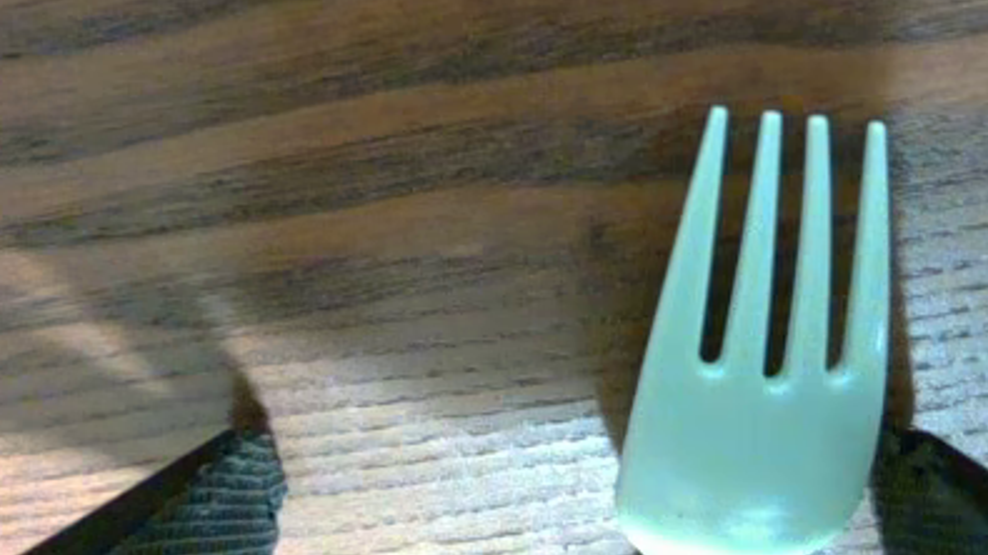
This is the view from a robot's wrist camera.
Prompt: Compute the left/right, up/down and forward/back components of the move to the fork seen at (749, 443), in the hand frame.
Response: 1.9 cm right, 1.4 cm up and 1.0 cm back from the fingertips.

